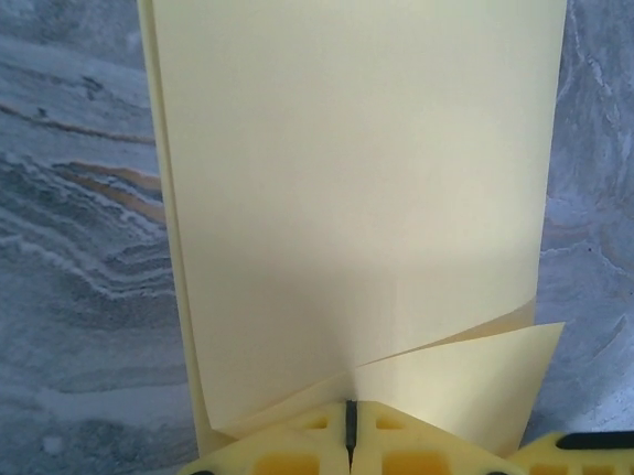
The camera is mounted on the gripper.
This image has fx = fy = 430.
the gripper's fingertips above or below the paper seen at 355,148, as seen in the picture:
Below.
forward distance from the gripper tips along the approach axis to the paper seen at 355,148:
13 mm.
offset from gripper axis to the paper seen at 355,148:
Right: 1 mm, up: 57 mm.
